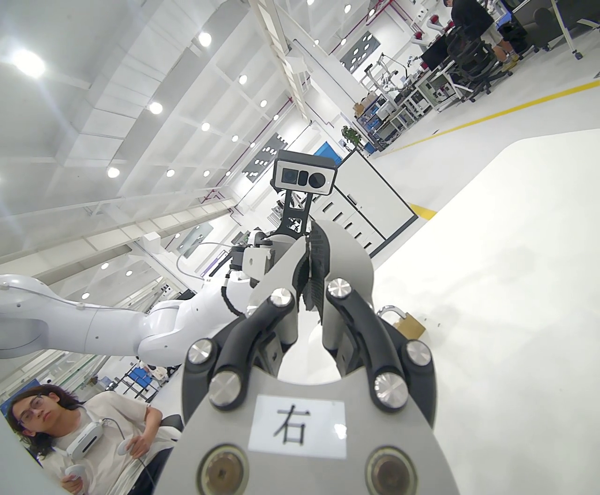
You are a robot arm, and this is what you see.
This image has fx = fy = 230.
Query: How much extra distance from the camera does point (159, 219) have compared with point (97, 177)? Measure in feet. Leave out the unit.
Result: 6.8
